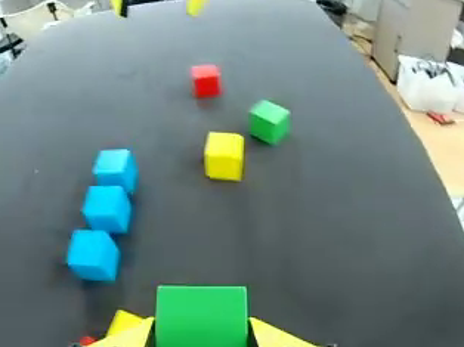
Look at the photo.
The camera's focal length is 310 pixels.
Across, is the yellow cube seen at 223,154 bigger than 70 mm?
Answer:
no
how far away is the yellow cube seen at 223,154 from the camera in this shot
Give it in mm. Leave out the unit.
Answer:
271
How far off is the blue cube seen at 92,250 from whoever took this picture in mm? Leave out the unit.
Answer:
224
